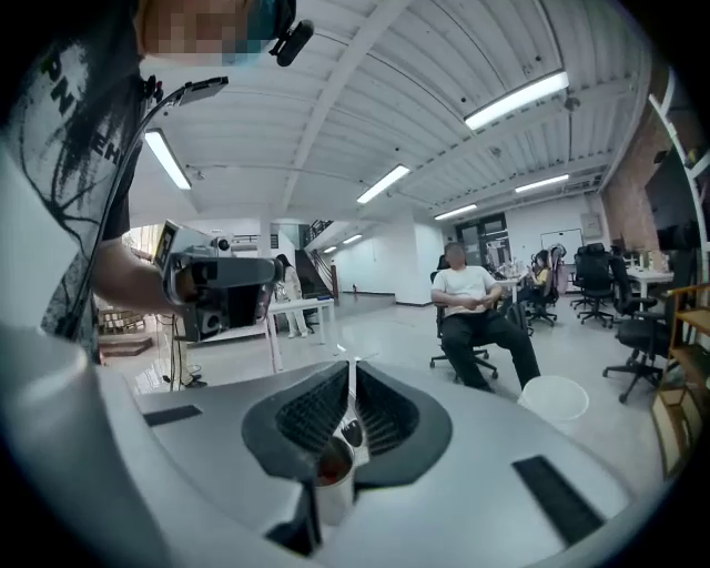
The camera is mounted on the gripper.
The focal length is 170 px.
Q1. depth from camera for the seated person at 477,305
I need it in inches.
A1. 44.7 in.

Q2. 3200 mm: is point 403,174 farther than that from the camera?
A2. No.

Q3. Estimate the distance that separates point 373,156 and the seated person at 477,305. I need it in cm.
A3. 256.8 cm.

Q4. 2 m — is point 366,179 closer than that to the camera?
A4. No.

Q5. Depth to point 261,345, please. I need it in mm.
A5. 2513 mm.

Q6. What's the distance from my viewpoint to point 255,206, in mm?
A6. 3254 mm.

